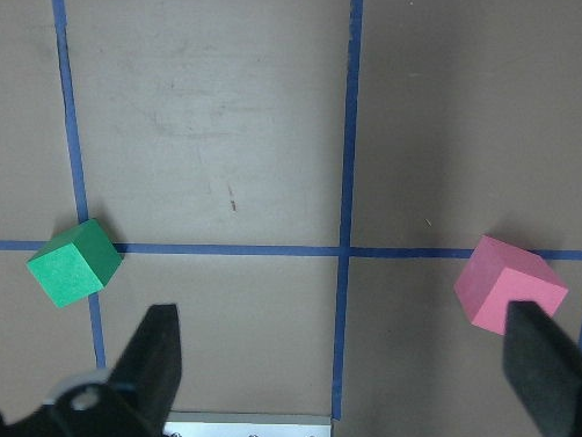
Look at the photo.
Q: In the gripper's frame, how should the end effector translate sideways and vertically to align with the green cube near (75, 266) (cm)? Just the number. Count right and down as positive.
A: [-20.6, 9.1]
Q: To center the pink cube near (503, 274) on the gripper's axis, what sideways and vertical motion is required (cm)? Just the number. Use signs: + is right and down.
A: [14.6, 9.5]
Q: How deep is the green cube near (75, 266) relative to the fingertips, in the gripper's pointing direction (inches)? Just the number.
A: 10.8
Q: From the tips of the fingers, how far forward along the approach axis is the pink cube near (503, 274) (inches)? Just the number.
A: 10.7
